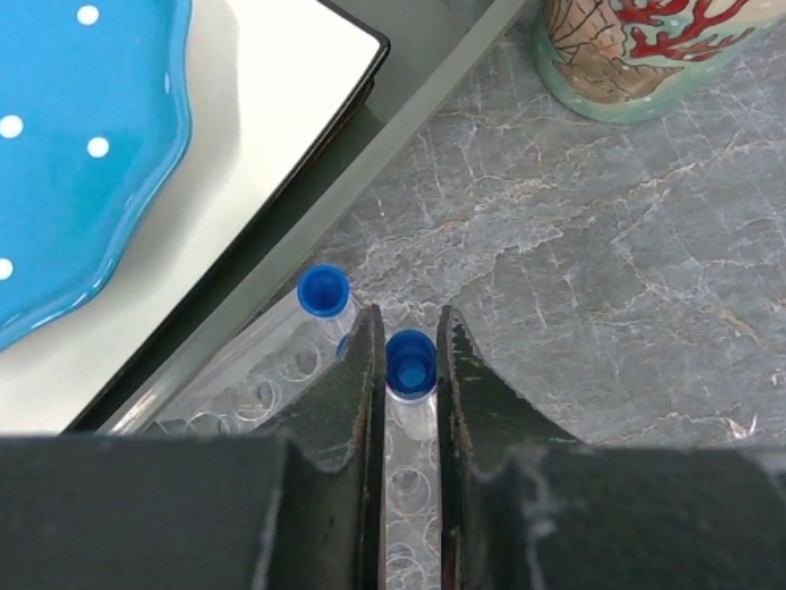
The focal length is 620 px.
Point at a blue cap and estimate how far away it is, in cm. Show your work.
Position in the image: (410, 348)
Opposite edges: (411, 329), (411, 397)
Size in pixels = 397 - 329 = 68 px
True size: about 1.5 cm
Distance = focal length * true size / size in pixels = 620 * 1.5 / 68 = 13.7 cm
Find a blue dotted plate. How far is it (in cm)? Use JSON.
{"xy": [52, 5], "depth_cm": 20.7}
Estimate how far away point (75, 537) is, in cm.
3.1
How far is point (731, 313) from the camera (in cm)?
25.4
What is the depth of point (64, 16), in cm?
20.7
